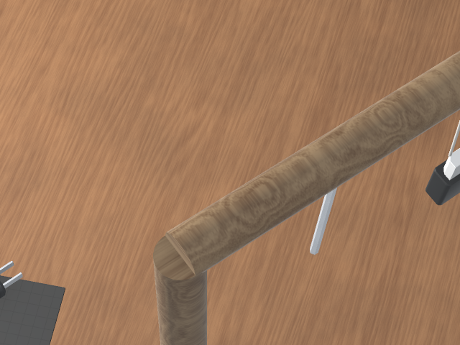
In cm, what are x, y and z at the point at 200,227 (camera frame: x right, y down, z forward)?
(-1.3, 2.4, 56.8)

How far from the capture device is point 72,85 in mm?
1132

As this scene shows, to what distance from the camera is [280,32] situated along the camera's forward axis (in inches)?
45.77

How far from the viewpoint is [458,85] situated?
0.608m

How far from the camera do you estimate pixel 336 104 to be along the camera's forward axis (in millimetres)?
1127

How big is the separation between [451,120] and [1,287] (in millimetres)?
405

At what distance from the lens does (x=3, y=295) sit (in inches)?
40.40

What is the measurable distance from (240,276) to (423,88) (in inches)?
18.31

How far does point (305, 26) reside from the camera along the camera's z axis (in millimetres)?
1166

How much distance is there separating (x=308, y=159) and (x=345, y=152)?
0.057 ft

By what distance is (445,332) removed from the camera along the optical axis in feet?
3.366

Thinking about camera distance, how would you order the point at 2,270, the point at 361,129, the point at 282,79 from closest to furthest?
the point at 361,129 → the point at 2,270 → the point at 282,79

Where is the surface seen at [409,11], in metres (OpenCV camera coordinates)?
(0.161, -0.145, 1.176)

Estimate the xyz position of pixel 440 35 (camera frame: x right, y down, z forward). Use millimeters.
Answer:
(188, -122, 1164)

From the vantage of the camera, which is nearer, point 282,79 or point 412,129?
point 412,129

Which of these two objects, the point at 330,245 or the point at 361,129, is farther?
the point at 330,245

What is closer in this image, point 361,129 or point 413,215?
point 361,129

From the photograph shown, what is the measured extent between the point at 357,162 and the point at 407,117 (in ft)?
0.106

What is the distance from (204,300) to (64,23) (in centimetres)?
60.7

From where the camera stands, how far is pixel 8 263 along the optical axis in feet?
3.389

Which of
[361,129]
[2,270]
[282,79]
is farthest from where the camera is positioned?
[282,79]

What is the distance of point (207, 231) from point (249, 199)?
24 millimetres

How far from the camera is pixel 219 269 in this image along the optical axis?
104.9cm
